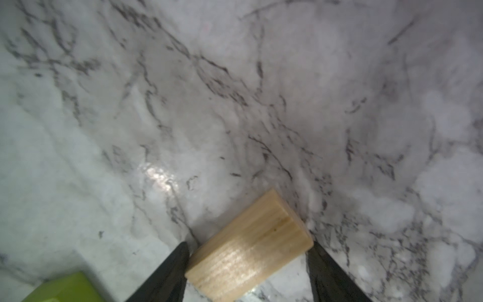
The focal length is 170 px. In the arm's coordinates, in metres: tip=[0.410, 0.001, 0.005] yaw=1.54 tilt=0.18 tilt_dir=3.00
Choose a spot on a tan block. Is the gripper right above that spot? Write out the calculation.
Tan block: at (250, 246)
Going straight down, the gripper lands at: (247, 252)
Gap right in the picture ≈ 0.002 m
Gap up in the picture ≈ 0.015 m
Picture right, in the arm's axes = (cos(yaw), sin(yaw)) = (cos(1.54), sin(1.54)) = (0.031, 1.000)
Picture up, in the arm's axes = (-sin(yaw), cos(yaw)) = (-1.000, 0.031)
Move = gap right · picture right + gap up · picture up = 0.002 · (0.031, 1.000) + 0.015 · (-1.000, 0.031) = (-0.015, 0.002) m
New position = tip + move = (0.410, 0.001) + (-0.015, 0.002) = (0.395, 0.003) m
Length of the move = √((-0.015)² + 0.002²) = 0.015 m
Lined up (within 0.02 m)? 0.015 < 0.02, so yes
